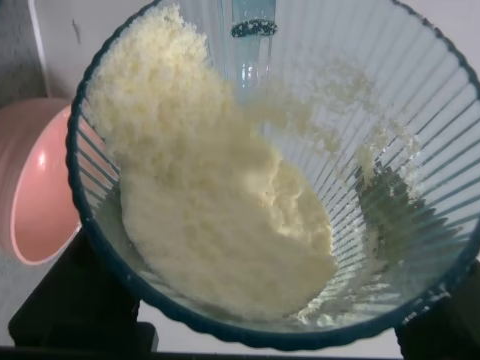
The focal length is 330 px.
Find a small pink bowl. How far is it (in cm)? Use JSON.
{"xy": [12, 186], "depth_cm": 21.5}
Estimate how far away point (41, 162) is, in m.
0.318
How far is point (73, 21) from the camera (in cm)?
28.2
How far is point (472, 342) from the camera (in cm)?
6.9
